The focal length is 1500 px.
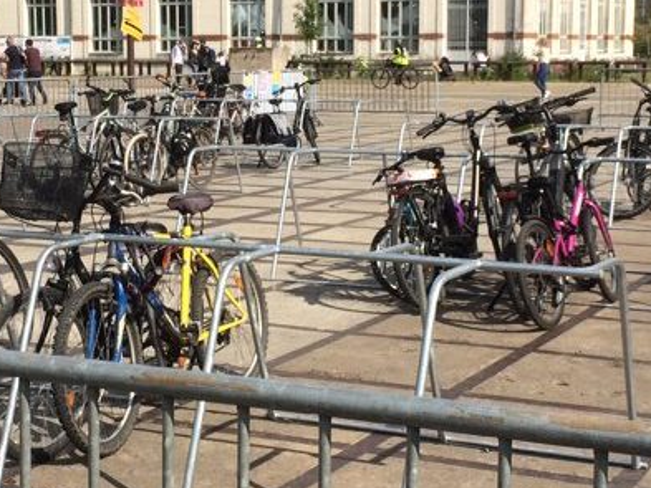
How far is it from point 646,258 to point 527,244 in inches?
128

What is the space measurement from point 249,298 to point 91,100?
13178 mm

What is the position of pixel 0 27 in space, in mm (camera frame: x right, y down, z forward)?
(-13191, -8816, 60825)

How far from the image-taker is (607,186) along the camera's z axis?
1625 centimetres

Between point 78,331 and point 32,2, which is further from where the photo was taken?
point 32,2

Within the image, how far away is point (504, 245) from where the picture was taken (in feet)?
28.7

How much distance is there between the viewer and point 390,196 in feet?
32.0

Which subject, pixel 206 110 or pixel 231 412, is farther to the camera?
pixel 206 110

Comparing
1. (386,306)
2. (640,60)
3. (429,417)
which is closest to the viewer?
(429,417)

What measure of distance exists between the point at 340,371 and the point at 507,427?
17.5ft

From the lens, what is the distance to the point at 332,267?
432 inches

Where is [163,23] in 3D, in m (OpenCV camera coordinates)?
(-6.28, -8.52, 58.00)

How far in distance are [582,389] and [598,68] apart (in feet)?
142

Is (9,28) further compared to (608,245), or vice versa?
(9,28)

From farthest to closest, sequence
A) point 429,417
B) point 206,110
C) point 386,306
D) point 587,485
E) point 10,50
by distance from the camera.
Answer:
1. point 10,50
2. point 206,110
3. point 386,306
4. point 587,485
5. point 429,417

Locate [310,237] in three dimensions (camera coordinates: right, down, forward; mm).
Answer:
(-128, -57, 12805)

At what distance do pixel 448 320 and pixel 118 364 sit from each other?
637 centimetres

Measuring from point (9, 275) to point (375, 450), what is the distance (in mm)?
4366

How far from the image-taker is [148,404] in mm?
6743

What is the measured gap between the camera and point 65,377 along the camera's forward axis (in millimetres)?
2779

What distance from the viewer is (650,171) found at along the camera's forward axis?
14.3 meters

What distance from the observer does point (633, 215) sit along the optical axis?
46.7 feet

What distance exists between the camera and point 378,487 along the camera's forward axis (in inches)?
231
